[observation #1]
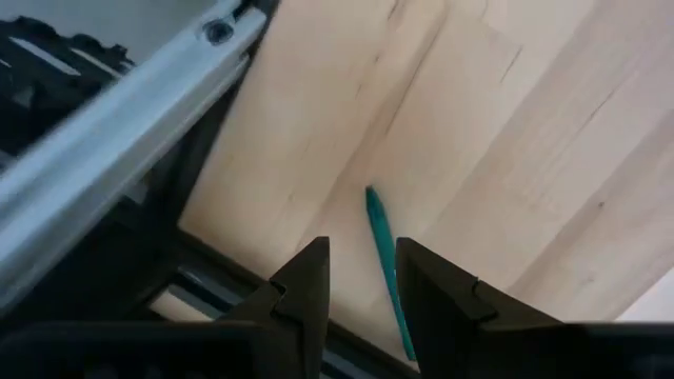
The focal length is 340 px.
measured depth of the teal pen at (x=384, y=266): 154 mm
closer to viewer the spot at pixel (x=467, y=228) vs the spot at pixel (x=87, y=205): the spot at pixel (x=87, y=205)
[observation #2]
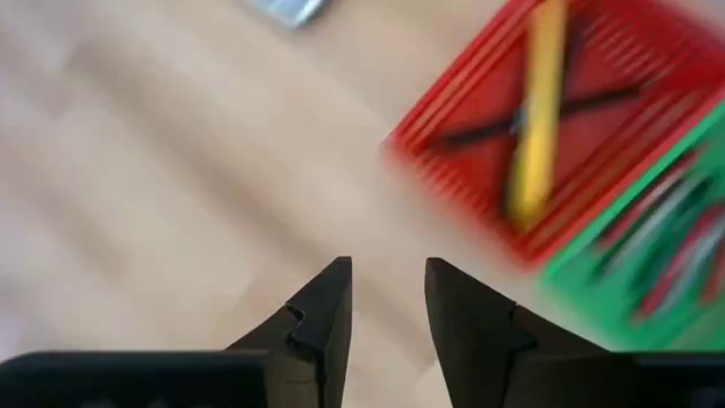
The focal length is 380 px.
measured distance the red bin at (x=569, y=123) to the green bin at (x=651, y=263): 106 mm
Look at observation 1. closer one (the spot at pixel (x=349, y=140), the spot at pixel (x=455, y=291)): the spot at pixel (x=455, y=291)
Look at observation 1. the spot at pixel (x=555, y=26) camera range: 121 mm
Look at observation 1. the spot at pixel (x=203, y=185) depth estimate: 157 mm
